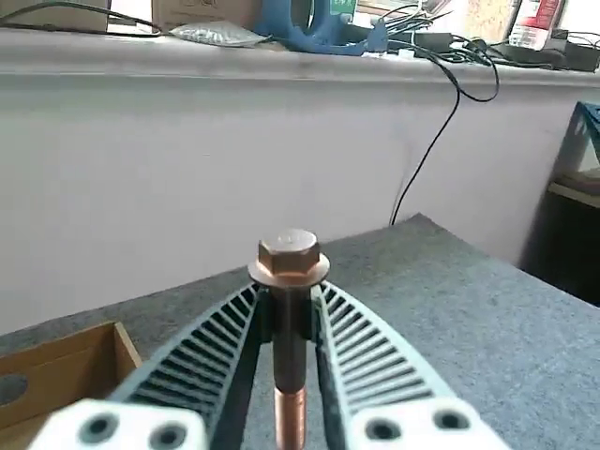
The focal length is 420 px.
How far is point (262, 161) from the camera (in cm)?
47.7
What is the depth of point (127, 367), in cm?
31.0
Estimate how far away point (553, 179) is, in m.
1.016
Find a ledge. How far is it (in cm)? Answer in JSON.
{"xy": [28, 52], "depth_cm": 28.5}
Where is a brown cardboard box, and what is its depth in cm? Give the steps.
Pixel: (170, 13)
Opposite edges: (152, 15), (258, 15)
Apparent size = 258 - 152 = 106 px
Real size ≈ 10.5 cm
Depth = focal length × real size / apparent size = 420 × 10.5 / 106 = 41.6 cm
